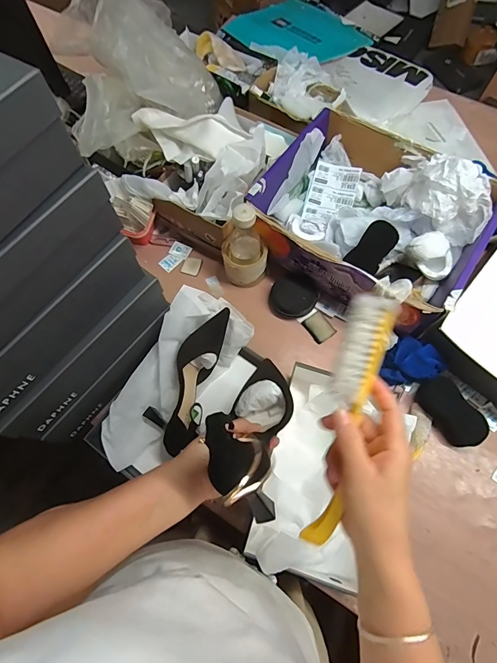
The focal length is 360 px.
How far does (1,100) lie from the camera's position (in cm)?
27.9

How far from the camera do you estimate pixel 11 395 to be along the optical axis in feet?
1.50

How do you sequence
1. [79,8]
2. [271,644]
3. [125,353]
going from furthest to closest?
[79,8] > [125,353] > [271,644]

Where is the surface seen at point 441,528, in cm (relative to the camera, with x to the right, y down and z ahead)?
(31.8, 32.4, 58.7)

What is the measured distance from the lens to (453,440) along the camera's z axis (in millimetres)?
634

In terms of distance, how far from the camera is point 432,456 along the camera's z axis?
0.62 metres

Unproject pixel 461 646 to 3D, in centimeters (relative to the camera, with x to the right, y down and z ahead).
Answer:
(31.5, 46.6, 52.6)

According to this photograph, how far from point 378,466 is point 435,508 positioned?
405 mm

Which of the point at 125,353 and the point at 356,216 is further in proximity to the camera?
the point at 356,216

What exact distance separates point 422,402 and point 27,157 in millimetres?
684

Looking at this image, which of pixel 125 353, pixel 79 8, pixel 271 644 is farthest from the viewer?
pixel 79 8

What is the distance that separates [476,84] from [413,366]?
2.20 m

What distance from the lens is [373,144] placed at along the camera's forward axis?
0.76m

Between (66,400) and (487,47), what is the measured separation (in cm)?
267.3

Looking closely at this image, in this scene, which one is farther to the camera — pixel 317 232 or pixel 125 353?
pixel 317 232

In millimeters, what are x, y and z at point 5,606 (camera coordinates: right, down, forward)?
(-196, 221, 286)

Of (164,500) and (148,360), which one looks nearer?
(164,500)

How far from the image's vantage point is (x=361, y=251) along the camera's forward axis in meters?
0.68

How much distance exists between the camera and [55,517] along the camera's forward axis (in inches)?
13.12

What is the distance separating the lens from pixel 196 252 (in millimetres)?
793

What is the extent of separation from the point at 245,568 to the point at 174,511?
0.15 meters

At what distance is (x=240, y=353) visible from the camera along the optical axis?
2.223ft

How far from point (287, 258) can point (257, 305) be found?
0.371 feet
